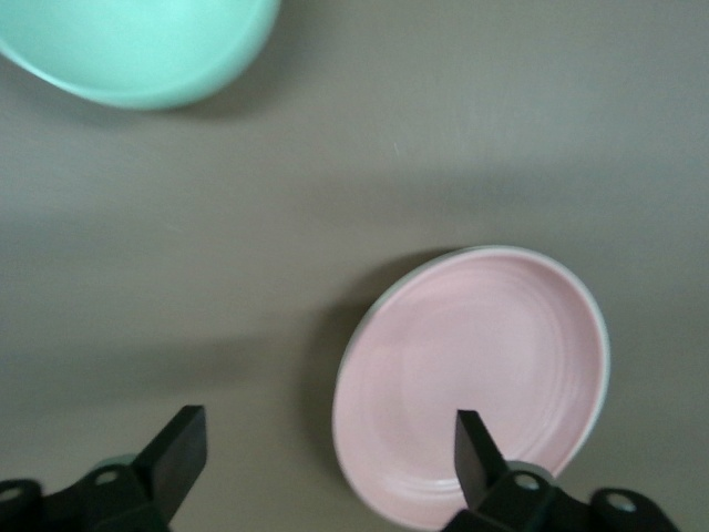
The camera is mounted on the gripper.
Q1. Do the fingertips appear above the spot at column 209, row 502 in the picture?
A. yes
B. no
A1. A

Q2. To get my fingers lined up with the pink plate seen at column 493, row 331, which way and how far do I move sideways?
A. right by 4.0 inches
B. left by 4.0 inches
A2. A

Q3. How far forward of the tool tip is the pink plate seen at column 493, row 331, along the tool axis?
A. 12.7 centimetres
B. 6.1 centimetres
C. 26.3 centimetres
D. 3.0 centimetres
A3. A

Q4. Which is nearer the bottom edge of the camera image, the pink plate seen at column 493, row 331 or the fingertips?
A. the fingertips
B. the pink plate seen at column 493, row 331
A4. A

